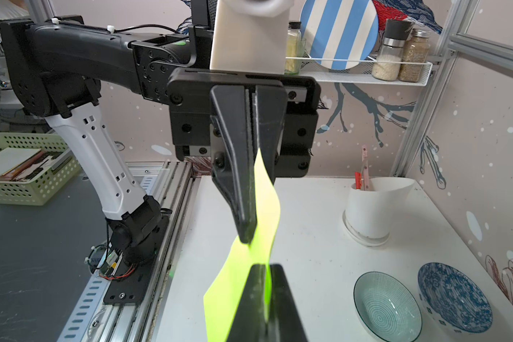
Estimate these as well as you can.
The object referred to as the white cup located at column 370, row 211 is roughly 164mm long.
From where the picture was taken, the white cup located at column 370, row 211 is about 545mm away.
Relative to the camera, the blue patterned bowl located at column 455, row 303 sits at a depth of 483mm.
